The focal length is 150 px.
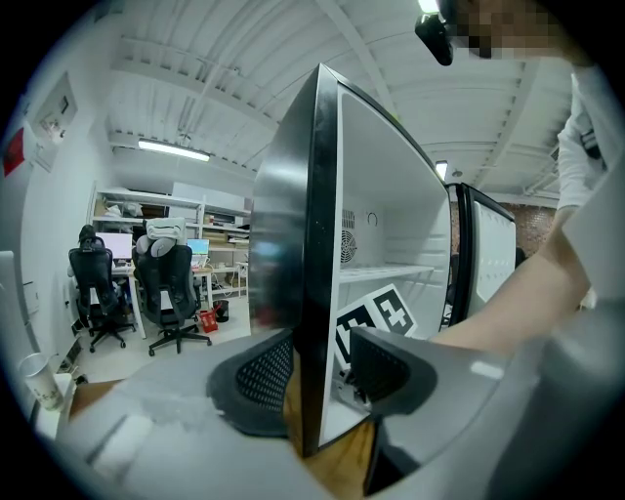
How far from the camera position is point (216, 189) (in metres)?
3.065

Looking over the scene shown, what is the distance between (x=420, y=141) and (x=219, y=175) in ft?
13.373

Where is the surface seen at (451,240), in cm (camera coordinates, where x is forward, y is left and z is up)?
(29.6, -33.7, 3.3)

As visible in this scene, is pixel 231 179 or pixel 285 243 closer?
pixel 285 243

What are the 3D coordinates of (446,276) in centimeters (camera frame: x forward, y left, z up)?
(29.8, -32.2, -5.7)

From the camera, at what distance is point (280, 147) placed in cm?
12.7

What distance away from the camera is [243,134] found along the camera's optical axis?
1910 mm

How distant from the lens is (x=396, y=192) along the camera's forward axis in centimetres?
33.1

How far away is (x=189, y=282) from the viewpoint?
1054 mm

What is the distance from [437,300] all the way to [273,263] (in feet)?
1.347

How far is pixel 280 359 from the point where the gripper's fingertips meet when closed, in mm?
46

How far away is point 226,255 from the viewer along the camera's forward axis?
9.749 ft

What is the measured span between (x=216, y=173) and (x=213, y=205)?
0.969 meters

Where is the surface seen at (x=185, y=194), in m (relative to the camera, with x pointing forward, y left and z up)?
(2.651, 3.135, 1.399)

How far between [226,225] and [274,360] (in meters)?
3.403

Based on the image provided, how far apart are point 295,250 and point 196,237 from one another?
339.6 centimetres

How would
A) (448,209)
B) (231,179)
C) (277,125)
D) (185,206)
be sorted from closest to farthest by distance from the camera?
1. (448,209)
2. (277,125)
3. (185,206)
4. (231,179)

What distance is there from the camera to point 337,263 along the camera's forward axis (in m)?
0.110

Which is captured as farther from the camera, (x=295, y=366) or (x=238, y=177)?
(x=238, y=177)

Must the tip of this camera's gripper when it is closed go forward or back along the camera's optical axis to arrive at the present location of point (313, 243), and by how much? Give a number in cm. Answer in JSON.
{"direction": "back", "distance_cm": 1.9}

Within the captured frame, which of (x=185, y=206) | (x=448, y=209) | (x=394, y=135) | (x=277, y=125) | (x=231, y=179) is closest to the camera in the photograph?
(x=394, y=135)

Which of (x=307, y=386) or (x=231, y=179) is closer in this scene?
(x=307, y=386)

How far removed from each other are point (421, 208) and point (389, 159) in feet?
0.738

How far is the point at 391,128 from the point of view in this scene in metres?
0.145

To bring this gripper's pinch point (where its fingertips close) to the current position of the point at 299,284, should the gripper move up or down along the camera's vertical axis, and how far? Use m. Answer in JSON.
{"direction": "up", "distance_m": 0.033}

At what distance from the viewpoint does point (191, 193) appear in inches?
108.21

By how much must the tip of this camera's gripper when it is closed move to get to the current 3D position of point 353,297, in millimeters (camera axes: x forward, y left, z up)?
(297, -93, -71)
